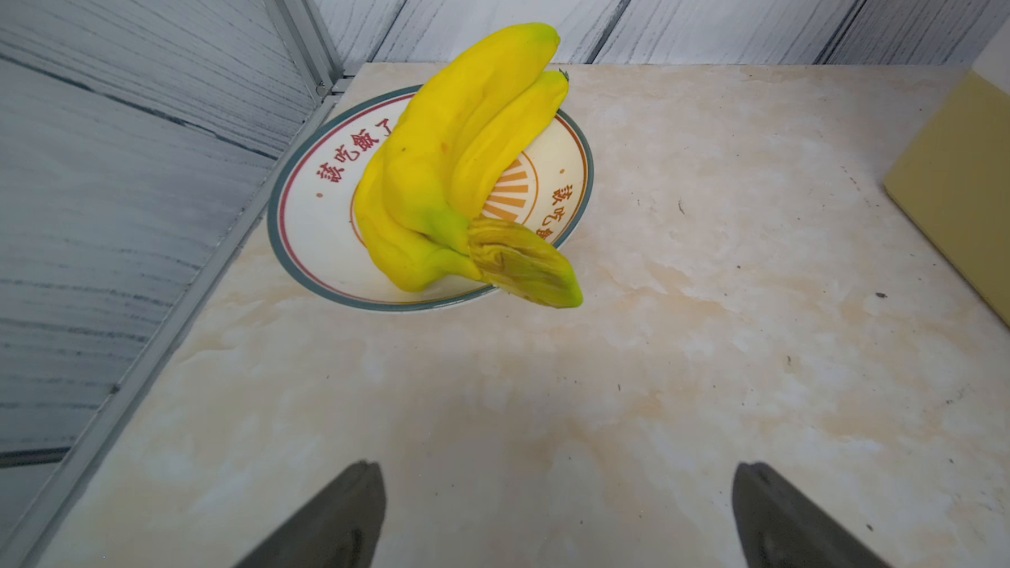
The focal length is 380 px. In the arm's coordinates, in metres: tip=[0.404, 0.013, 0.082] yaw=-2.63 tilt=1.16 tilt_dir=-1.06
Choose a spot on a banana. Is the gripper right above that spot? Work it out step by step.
Banana: pixel (519, 123)
Where the gripper would land: (548, 520)
Error right in the image ≈ -0.016 m
Error up in the image ≈ 0.197 m
Image right, in the arm's axes = (cos(yaw), sin(yaw)) = (cos(-2.63), sin(-2.63)) = (-0.872, -0.490)
Image up, in the arm's axes = (-sin(yaw), cos(yaw)) = (0.490, -0.872)
Move = error right × image right + error up × image up = -0.016 × (-0.872, -0.490) + 0.197 × (0.490, -0.872) = (0.110, -0.164) m
New position = tip + move = (0.404, 0.013) + (0.110, -0.164) = (0.514, -0.151) m
Distance to move = √(0.110² + (-0.164)²) = 0.197 m
Lined up (within 0.02 m)? 0.197 ≥ 0.02, so no
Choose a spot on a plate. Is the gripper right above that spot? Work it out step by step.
Plate: pixel (538, 196)
Where the gripper would land: (548, 520)
Error right in the image ≈ -0.004 m
Error up in the image ≈ 0.164 m
Image right, in the arm's axes = (cos(yaw), sin(yaw)) = (cos(-2.63), sin(-2.63)) = (-0.872, -0.490)
Image up, in the arm's axes = (-sin(yaw), cos(yaw)) = (0.490, -0.872)
Move = error right × image right + error up × image up = -0.004 × (-0.872, -0.490) + 0.164 × (0.490, -0.872) = (0.084, -0.141) m
New position = tip + move = (0.404, 0.013) + (0.084, -0.141) = (0.488, -0.128) m
Distance to move = √(0.084² + (-0.141)²) = 0.164 m
Lined up (within 0.02 m)? 0.164 ≥ 0.02, so no
